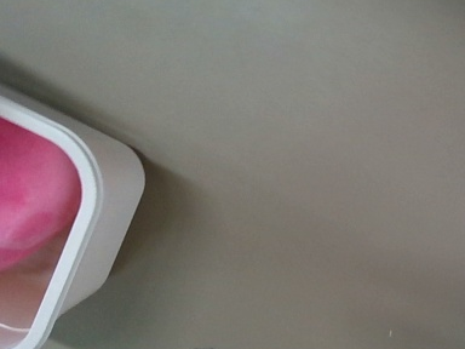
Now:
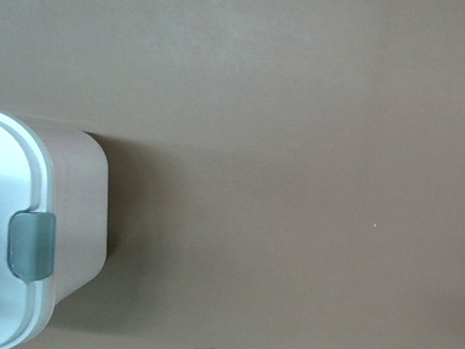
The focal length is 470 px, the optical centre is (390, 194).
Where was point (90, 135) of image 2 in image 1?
[136, 153]
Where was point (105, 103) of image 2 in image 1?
[164, 126]
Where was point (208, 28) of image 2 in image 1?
[296, 89]
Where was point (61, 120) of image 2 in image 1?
[111, 127]
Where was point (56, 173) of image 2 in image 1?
[101, 204]
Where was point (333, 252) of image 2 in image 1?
[343, 344]
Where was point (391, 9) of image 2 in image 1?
out of view
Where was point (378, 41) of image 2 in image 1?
[457, 158]
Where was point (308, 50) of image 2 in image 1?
[386, 143]
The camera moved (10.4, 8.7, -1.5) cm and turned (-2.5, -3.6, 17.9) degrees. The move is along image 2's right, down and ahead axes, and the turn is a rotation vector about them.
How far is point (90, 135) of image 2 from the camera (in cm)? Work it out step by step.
Match in image 1: (136, 153)
Lens distortion: small
Without the rotation = (136, 153) rotated by (2.5, 3.6, -17.9) degrees = (169, 208)
Shift in x = 169 - 90 = 79 px
Pixels from centre = 169 - 390 = -221 px
Depth = (focal length * move right - pixels from centre * move ahead) / shift = (470 * 10.4 - (-221) * (-1.5)) / 79 = (4888 - 331.5) / 79 = 4556.5 / 79 = 57.7 cm
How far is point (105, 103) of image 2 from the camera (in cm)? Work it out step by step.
Match in image 1: (164, 126)
Lens distortion: small
Without the rotation = (164, 126) rotated by (2.5, 3.6, -17.9) degrees = (185, 174)
Shift in x = 185 - 105 = 80 px
Pixels from centre = 185 - 390 = -205 px
Depth = (focal length * move right - pixels from centre * move ahead) / shift = (470 * 10.4 - (-205) * (-1.5)) / 80 = (4888 - 307.5) / 80 = 4580.5 / 80 = 57.3 cm
